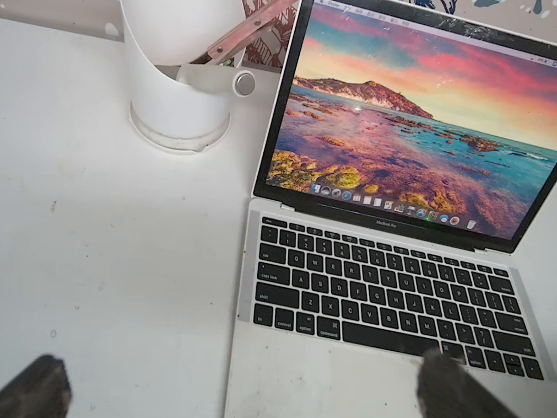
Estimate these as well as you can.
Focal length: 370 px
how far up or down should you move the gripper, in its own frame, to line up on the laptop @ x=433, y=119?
4.0 centimeters down
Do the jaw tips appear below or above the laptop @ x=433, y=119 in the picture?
below
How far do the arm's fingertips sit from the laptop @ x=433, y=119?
~32.7 centimeters
